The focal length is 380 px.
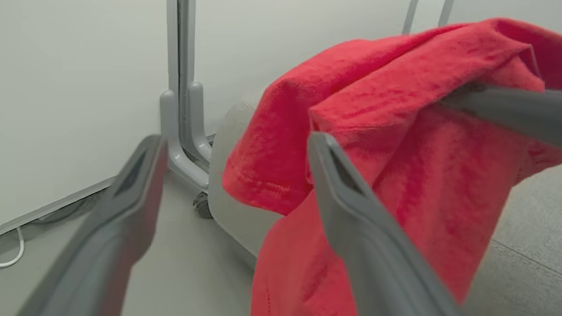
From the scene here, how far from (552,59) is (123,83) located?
0.695m

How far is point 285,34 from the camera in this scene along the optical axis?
1007 mm

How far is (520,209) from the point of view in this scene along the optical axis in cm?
38.9

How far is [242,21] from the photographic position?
87.5 centimetres

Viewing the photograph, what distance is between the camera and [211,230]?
2.669 ft

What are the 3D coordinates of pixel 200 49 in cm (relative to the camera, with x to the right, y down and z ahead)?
(-18.2, -24.7, 82.4)

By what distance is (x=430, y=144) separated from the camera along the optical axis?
0.188 m

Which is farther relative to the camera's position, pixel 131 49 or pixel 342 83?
pixel 131 49

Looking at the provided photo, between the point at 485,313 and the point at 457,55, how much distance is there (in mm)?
298

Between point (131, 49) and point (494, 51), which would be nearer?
point (494, 51)

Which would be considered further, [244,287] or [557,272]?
[244,287]

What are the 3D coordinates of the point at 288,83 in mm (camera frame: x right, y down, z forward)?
(4, -40, 196)

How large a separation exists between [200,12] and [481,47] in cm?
71.3

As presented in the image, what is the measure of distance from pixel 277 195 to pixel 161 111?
65.4cm

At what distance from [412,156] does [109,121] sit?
671 millimetres

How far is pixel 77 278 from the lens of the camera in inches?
2.53

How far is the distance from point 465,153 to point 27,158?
69.2cm

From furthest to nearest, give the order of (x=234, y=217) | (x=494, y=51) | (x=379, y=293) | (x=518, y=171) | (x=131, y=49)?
(x=131, y=49)
(x=234, y=217)
(x=518, y=171)
(x=494, y=51)
(x=379, y=293)

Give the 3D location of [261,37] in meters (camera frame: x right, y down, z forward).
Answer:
(-0.050, -0.312, 0.949)

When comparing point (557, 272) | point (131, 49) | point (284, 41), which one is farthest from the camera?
point (284, 41)

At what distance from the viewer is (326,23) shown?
1.116m

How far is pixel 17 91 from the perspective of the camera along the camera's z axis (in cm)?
56.2

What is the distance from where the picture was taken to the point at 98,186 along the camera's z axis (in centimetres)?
77.3
